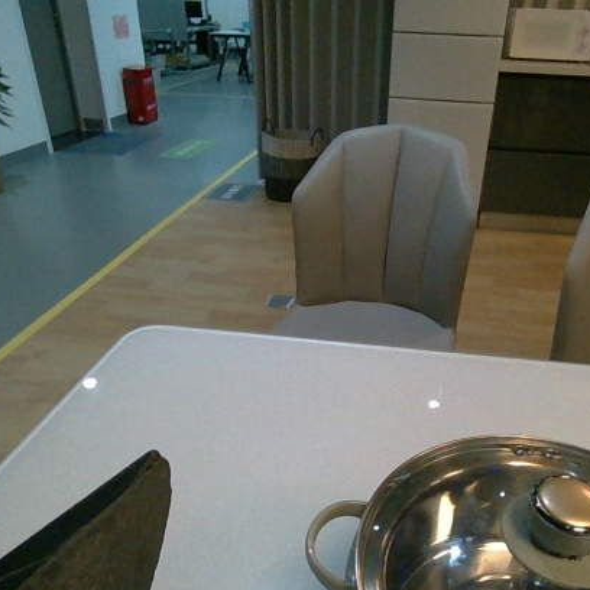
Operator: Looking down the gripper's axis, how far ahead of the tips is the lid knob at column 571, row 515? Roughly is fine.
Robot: About 151 millimetres
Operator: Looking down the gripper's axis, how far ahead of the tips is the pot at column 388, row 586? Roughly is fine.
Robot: About 155 millimetres
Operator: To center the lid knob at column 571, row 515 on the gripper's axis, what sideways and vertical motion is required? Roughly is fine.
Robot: Right: 110 millimetres and down: 163 millimetres
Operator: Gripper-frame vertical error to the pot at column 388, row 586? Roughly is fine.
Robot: Down: 226 millimetres
